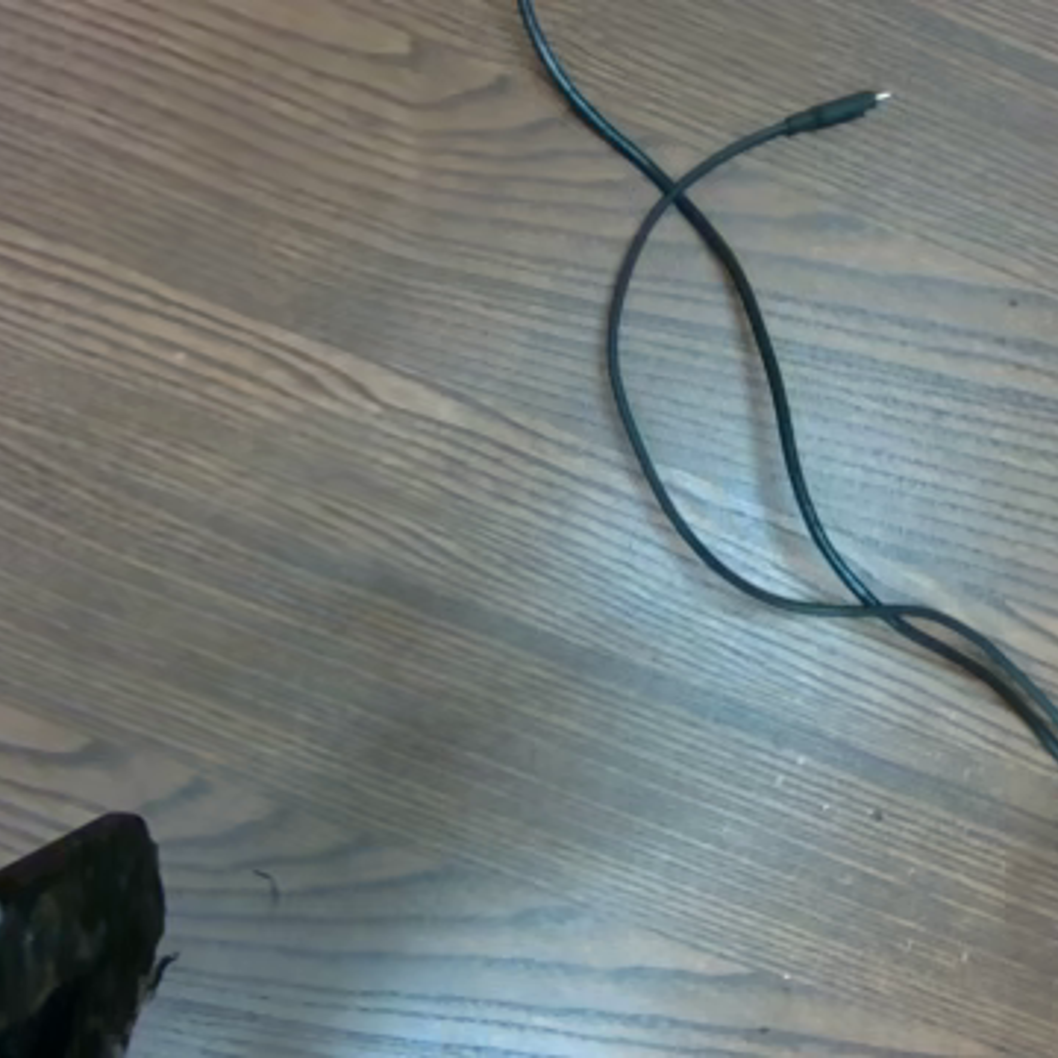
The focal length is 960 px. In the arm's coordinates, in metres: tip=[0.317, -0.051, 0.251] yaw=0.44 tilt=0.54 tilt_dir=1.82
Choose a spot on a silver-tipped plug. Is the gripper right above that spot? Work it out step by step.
Silver-tipped plug: pixel (844, 110)
Where the gripper would land: (549, 669)
Offset right in the picture ≈ 0.111 m
Offset up in the picture ≈ 0.216 m
Picture right, in the arm's axes = (cos(yaw), sin(yaw)) = (cos(0.44), sin(0.44)) = (0.905, 0.426)
Picture up, in the arm's axes = (-sin(yaw), cos(yaw)) = (-0.426, 0.905)
Move = offset right × picture right + offset up × picture up = 0.111 × (0.905, 0.426) + 0.216 × (-0.426, 0.905) = (0.008, 0.243) m
Target = tip + move = (0.317, -0.051) + (0.008, 0.243) = (0.325, 0.192) m
Distance to move = √(0.008² + 0.243²) = 0.243 m
Lined up (within 0.02 m)? 0.243 ≥ 0.02, so no
